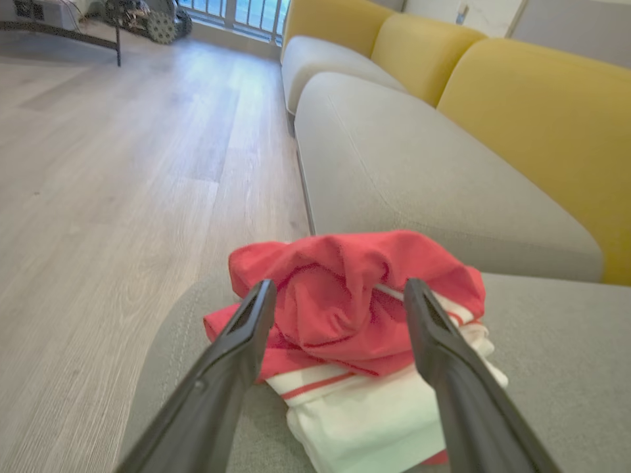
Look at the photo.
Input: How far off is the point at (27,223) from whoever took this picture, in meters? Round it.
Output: About 0.8 meters.
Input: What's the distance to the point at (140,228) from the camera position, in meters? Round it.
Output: About 0.8 meters.
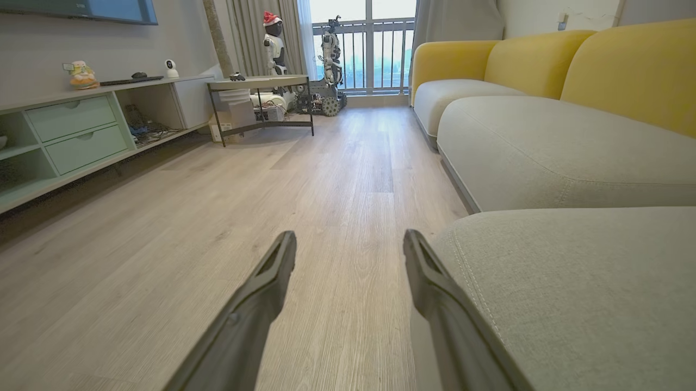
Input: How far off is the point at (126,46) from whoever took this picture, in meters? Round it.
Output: About 1.8 meters.
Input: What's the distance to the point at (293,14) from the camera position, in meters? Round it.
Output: About 3.0 meters.
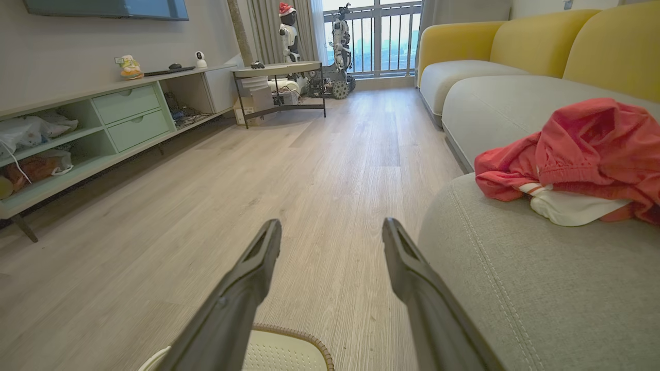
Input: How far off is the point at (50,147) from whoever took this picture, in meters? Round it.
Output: About 1.1 meters.
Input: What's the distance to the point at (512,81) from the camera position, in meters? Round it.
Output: About 1.2 meters.
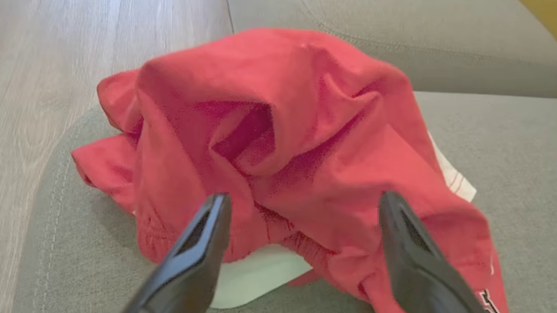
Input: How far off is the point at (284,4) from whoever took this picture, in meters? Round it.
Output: About 0.6 meters.
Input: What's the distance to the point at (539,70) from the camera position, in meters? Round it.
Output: About 0.6 meters.
